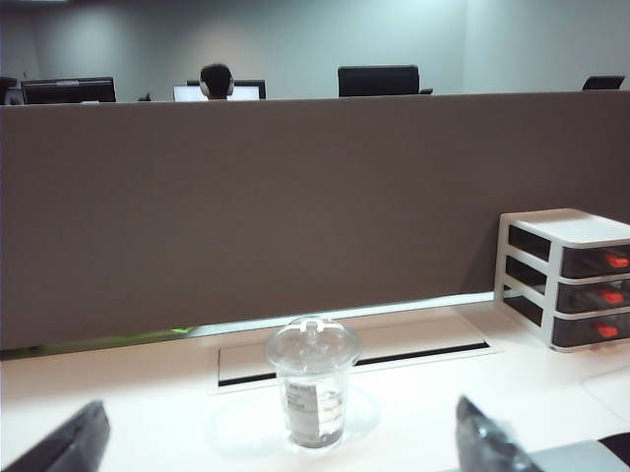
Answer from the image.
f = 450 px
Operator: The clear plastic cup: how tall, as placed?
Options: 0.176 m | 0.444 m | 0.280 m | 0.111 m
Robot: 0.111 m
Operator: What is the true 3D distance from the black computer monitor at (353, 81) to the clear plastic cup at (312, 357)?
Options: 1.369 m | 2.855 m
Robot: 1.369 m
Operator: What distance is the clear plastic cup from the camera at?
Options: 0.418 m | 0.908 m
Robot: 0.418 m
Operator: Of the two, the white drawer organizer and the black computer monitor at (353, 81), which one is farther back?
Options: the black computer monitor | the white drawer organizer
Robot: the black computer monitor
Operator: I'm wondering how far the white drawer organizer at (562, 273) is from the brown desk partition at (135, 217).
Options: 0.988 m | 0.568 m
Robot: 0.568 m
